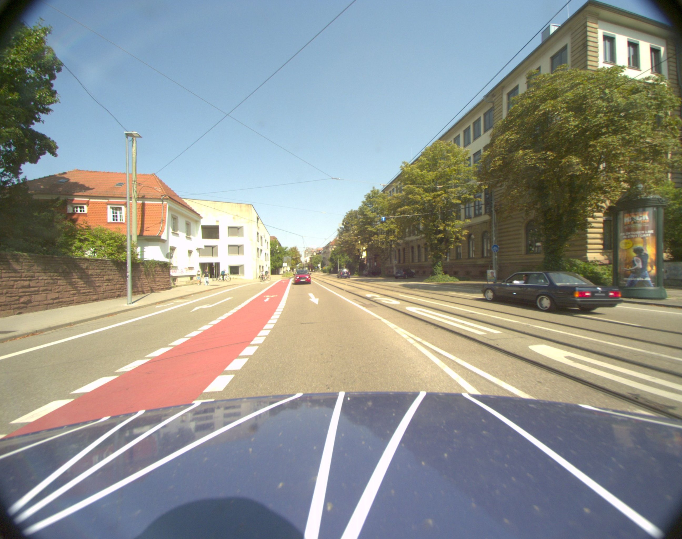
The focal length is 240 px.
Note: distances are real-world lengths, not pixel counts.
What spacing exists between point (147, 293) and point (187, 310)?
9379 mm

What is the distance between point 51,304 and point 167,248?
40.4ft

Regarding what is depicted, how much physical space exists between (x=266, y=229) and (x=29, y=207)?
51.4 meters

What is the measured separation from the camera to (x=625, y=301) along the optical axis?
658cm

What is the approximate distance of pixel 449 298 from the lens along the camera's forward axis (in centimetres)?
1267

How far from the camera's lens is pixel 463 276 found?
2953cm

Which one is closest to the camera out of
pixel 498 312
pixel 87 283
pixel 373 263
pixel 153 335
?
pixel 153 335

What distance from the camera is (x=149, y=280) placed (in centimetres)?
1757

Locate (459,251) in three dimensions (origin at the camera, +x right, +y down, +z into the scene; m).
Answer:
(15.45, -2.68, 31.68)

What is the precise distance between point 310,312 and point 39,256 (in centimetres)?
1239

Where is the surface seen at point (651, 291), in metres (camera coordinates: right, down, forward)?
(13.32, 0.83, 10.32)

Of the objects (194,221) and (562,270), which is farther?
(194,221)

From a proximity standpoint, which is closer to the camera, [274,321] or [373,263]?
[274,321]

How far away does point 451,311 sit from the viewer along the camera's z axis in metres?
8.74

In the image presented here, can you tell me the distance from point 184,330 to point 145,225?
18.5 metres

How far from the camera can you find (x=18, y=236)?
9.99 m

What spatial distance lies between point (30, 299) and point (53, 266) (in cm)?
165

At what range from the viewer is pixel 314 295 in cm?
1550

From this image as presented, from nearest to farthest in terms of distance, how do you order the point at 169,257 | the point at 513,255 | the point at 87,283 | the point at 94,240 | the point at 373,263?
the point at 87,283, the point at 94,240, the point at 169,257, the point at 513,255, the point at 373,263

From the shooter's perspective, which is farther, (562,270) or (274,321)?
(562,270)

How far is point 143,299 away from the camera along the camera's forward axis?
15.1 meters

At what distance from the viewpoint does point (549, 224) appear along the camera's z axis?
1386 cm

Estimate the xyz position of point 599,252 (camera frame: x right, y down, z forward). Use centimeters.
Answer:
(1825, -139, 1701)
